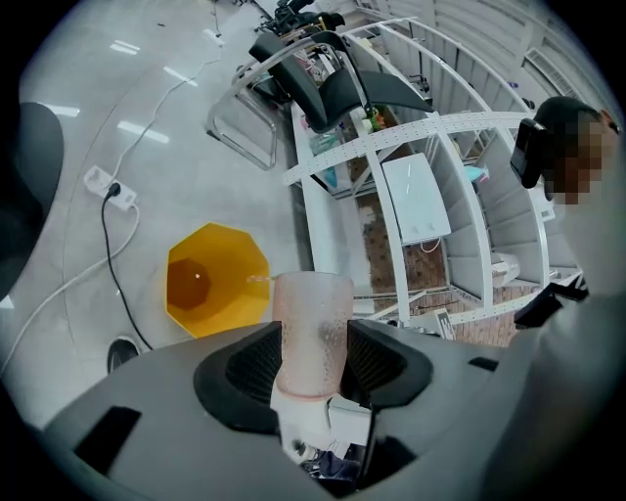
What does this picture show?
A gripper holds a translucent cup near a yellow container on a shiny floor, with a chair and white metal frames beyond.
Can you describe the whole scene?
A wide-angle view shows a gripper with black fingers holding a translucent, pinkish cup next to an open yellow container. A power strip and cables lie on the glossy grey floor to the left. A black chair and white metal frames stand further back, and a person with a blurred face is at the right.
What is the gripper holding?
A translucent pinkish cup
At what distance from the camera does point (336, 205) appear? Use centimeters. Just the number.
134.2
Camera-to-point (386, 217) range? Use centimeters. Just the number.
68.7
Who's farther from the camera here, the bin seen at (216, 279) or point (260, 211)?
point (260, 211)
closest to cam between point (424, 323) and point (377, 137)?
point (424, 323)
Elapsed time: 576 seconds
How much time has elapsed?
576 seconds have elapsed.
